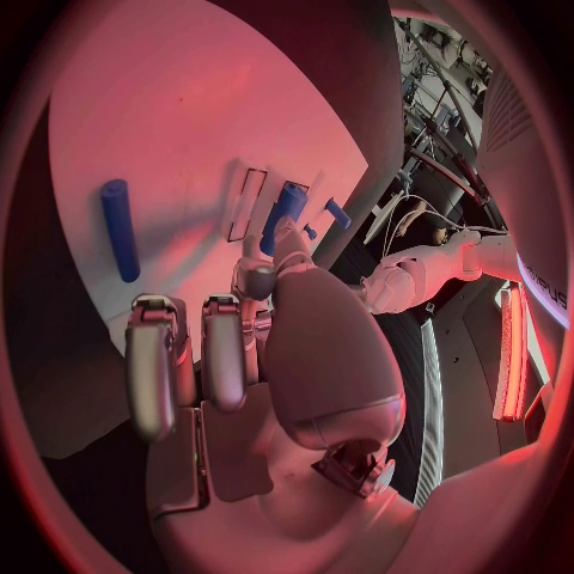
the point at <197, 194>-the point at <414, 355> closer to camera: the point at <197, 194>
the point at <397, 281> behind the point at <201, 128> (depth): 233 mm
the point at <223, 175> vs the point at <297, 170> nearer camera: the point at <223, 175>
